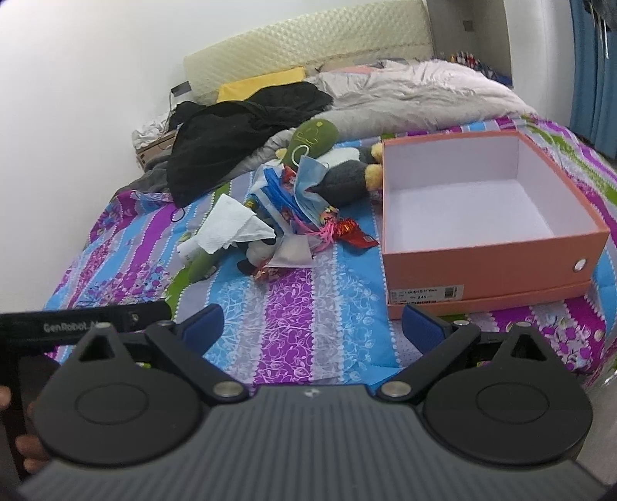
Guess how far the green plush at (314, 135) is from the lens. Report lengths in m. Just the number.
Answer: 0.579
In this picture, how far from the camera is the grey penguin plush at (341, 177), in m? Just the number.
Answer: 0.526
Where along the depth axis is the empty orange box at (481, 269), counting from the camera, in m? Just the number.
Answer: 0.283
What is the distance between the white tissue at (231, 227) and the green plush at (314, 135), measured point to point, in m? Just the number.
Answer: 0.264
Is it the spot at pixel (369, 340) or the small black-and-white plush at (256, 251) that's closer to the camera?
Answer: spot at pixel (369, 340)
Please report the distance between the lens and the white tissue at (231, 227). Report lengths in m. Just the number.
Answer: 0.487
Is it more than 0.5 m from the camera to the spot at pixel (297, 85)?
Answer: yes
Along the viewing direction, how far away is the spot at pixel (127, 150), in m? Just the number.
Answer: 1.661
